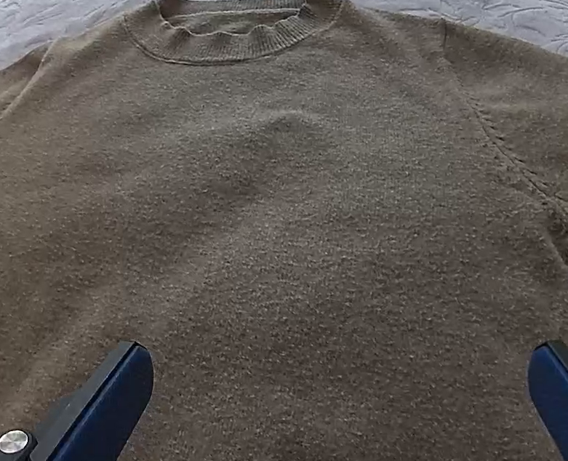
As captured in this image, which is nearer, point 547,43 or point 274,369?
point 274,369

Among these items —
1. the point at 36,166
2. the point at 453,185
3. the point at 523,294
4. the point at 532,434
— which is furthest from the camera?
the point at 36,166

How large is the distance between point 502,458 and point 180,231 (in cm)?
16.8

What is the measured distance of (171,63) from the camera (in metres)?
0.292

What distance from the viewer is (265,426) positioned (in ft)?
0.488

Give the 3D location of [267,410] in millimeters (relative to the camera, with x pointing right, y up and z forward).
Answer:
(-7, -65, 152)

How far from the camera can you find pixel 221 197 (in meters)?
0.217

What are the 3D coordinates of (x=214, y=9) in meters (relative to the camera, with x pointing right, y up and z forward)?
(-0.059, 0.175, 0.325)

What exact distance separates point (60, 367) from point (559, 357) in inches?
7.21

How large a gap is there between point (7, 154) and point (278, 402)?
24.1 cm

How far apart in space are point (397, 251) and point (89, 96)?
233 mm

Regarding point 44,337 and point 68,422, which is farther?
point 44,337

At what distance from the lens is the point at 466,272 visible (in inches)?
6.79

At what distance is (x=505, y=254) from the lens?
0.175 metres

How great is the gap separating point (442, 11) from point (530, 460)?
30.2 cm

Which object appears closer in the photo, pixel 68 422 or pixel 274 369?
pixel 68 422

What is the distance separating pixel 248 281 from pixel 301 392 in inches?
2.05

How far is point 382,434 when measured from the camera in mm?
143

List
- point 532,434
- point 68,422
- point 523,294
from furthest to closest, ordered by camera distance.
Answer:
point 523,294
point 532,434
point 68,422

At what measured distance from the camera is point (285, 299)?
0.579 feet

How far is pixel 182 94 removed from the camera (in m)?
0.270

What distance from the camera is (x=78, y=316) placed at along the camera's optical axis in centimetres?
18.7

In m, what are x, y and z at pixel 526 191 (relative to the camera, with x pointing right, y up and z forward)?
(0.113, 0.018, 0.187)
